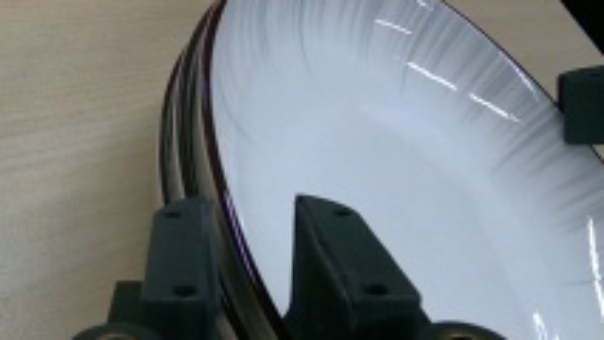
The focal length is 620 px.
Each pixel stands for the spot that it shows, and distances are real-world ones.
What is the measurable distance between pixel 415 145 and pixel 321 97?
0.137ft

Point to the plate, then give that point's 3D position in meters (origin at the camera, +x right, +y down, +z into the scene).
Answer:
[455, 196], at (0.052, 0.010, 0.225)

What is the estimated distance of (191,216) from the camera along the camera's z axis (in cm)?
9.3

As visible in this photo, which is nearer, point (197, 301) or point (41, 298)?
point (197, 301)

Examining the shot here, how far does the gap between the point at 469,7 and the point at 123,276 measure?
0.309 metres

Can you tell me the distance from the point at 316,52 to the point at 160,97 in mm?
53

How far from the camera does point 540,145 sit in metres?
0.239

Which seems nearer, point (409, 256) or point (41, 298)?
point (41, 298)

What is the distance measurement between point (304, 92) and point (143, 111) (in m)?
0.052

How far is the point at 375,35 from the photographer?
0.721ft

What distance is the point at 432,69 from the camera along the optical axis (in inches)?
9.13

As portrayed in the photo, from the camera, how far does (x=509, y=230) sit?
0.230m

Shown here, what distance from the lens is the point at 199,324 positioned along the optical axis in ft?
0.238

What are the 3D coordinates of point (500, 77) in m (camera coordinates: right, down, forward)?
(0.070, -0.033, 0.239)

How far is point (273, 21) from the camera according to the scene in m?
0.187

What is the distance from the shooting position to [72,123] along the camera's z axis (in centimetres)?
15.6

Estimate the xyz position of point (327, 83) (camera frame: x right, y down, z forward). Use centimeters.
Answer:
(0.7, -2.8, 20.6)

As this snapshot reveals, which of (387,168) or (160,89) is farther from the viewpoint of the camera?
(387,168)
